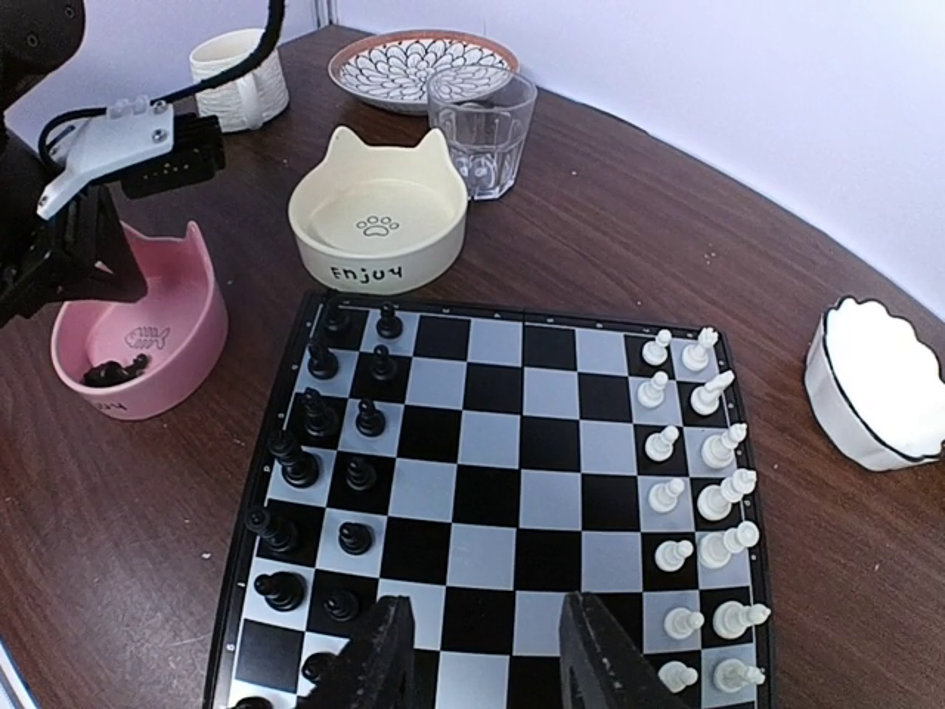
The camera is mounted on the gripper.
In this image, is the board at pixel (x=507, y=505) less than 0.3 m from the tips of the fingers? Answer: yes
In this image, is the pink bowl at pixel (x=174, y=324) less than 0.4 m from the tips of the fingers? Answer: yes
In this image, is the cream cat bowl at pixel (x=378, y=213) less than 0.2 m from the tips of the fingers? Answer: no
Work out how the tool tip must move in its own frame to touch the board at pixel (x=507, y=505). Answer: 0.011 m right, then 0.081 m down, then 0.128 m forward
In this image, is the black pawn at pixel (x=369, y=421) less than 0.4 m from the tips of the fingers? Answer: yes
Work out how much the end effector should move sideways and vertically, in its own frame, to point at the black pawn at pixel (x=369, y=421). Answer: 0.059 m left, then 0.048 m down
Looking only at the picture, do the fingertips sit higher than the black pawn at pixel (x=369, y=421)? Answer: no
